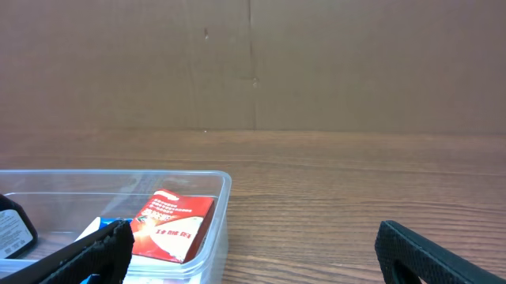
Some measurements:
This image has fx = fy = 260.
Camera distance of the red box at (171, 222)?
A: 398 millimeters B: 260 millimeters
Answer:
B
Say the depth of the black bottle.
A: 311 millimeters B: 106 millimeters C: 217 millimeters D: 152 millimeters
Answer:
A
How far across, left or right, is the red box from the jaws?
A: 82 millimeters right B: 82 millimeters left
Answer:
B
How far should the hand move laterally to line up with the black bottle?
A: 285 millimeters left B: 285 millimeters right
Answer:
A
